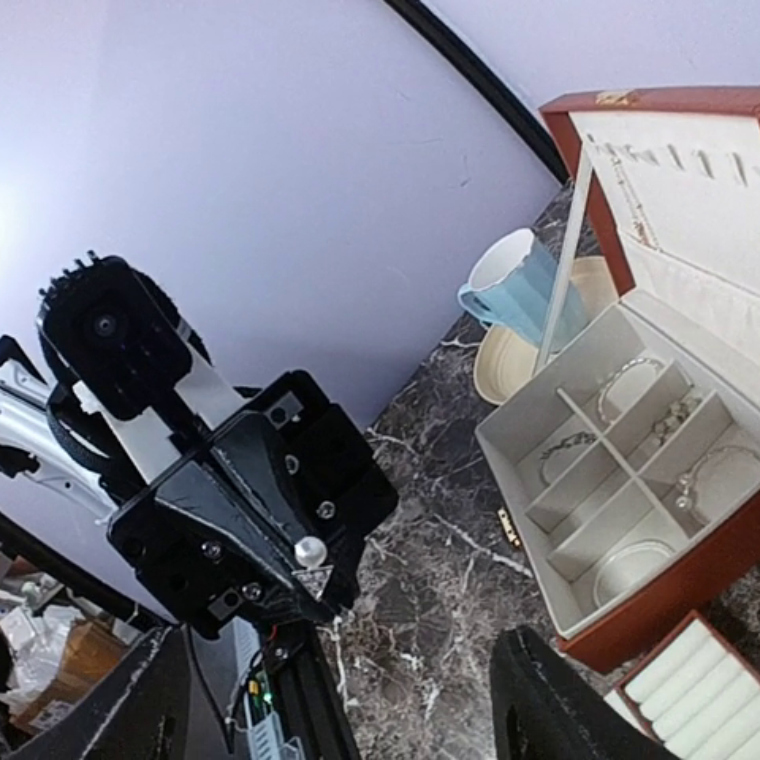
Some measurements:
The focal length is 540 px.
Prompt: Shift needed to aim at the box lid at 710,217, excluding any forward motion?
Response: 19.8 centimeters right / 6.5 centimeters up

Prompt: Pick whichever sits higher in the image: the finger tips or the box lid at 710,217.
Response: the box lid at 710,217

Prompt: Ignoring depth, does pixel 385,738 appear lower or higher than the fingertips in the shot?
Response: lower

